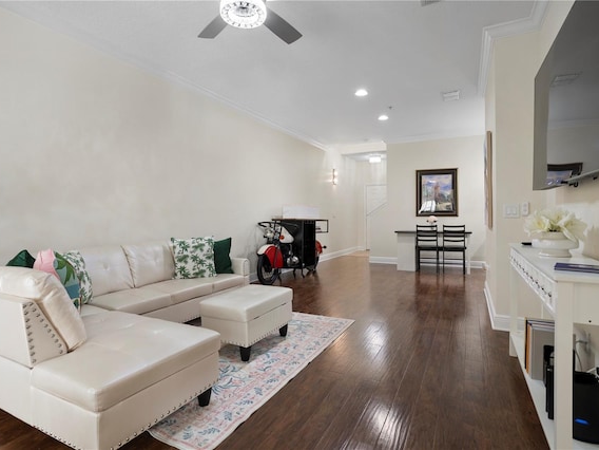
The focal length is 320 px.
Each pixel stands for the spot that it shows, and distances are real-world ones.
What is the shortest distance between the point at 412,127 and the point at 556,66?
4819 millimetres

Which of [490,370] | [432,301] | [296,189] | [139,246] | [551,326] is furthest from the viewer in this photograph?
[296,189]

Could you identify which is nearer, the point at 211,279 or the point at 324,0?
the point at 324,0

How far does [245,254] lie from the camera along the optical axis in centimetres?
541

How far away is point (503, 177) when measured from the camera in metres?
3.11

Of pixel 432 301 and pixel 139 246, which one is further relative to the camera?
pixel 432 301

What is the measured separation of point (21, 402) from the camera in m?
1.66

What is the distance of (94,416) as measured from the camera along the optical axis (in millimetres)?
1381

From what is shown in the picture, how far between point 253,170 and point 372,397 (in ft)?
14.3

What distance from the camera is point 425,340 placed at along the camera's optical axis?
9.54 ft

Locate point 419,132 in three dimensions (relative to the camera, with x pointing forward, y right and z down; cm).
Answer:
(711, 268, -206)

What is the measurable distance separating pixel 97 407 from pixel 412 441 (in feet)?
4.88

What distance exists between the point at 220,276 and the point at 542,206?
3.42m

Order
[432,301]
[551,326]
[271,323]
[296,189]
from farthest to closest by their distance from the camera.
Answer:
1. [296,189]
2. [432,301]
3. [271,323]
4. [551,326]

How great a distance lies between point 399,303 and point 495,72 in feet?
9.27

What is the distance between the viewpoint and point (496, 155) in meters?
3.15

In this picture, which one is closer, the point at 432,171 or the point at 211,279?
the point at 211,279

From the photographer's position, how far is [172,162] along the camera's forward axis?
416 cm

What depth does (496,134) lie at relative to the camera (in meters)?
3.18

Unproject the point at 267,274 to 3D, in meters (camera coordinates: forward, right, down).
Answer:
(5.58, -0.56, 0.85)

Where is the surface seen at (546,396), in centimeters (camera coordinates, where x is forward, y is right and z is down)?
(165, 129, 89)

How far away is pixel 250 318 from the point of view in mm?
2550

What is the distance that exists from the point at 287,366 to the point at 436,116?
211 inches
